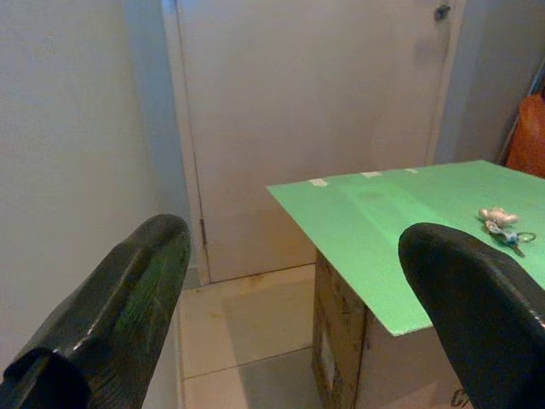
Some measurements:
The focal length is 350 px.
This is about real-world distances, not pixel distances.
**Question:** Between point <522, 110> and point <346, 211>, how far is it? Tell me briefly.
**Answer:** I'd say 1.019 m.

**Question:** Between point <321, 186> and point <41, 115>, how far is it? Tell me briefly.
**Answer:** I'd say 0.556 m.

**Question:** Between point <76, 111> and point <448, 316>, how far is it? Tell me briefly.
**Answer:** I'd say 0.408 m.

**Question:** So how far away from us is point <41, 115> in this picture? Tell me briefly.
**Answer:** Roughly 0.275 m from the viewpoint.

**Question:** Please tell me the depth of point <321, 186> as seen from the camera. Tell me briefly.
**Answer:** Around 0.752 m.

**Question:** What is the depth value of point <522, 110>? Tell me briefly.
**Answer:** That's 1.229 m.

